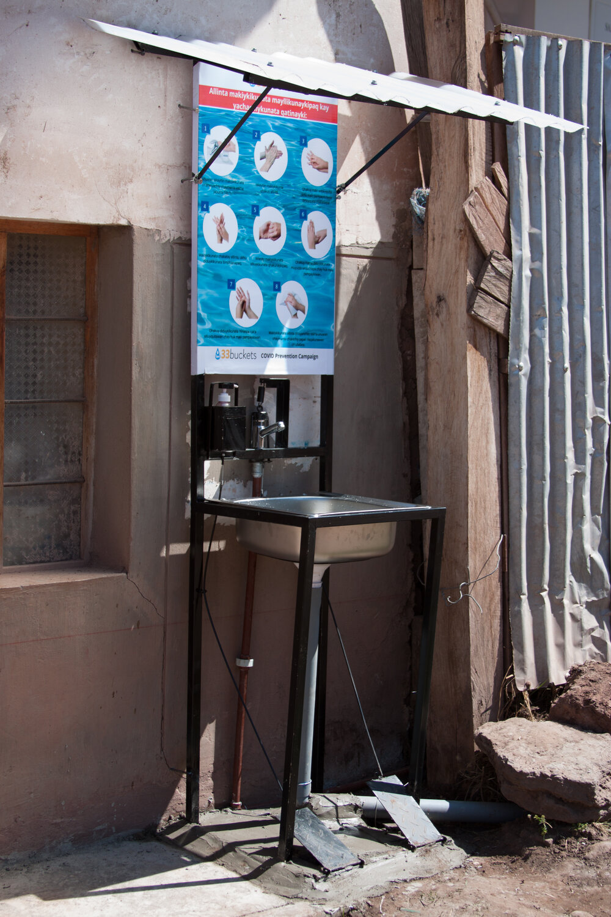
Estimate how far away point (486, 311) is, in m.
3.848
